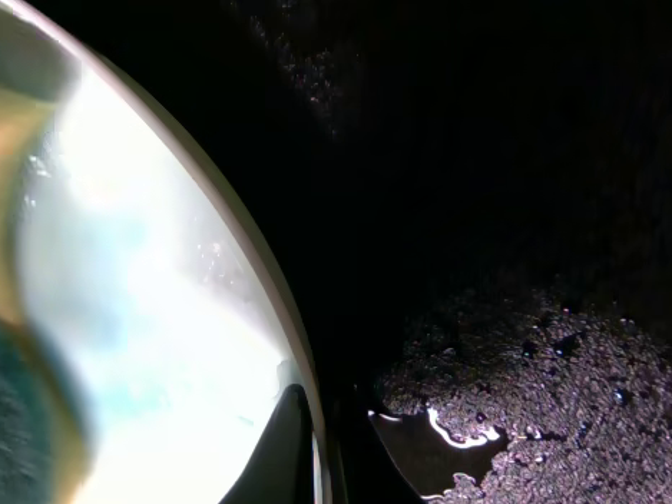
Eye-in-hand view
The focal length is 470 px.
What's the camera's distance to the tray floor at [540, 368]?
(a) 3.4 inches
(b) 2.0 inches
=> a
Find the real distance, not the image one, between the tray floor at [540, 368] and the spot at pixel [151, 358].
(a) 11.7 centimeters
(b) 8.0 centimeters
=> b
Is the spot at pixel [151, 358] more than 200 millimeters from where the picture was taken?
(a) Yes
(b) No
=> b
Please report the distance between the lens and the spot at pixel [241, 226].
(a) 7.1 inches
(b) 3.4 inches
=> b
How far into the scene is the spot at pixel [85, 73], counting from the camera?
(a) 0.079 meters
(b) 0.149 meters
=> a
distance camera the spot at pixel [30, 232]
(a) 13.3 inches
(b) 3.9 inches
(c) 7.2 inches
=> b
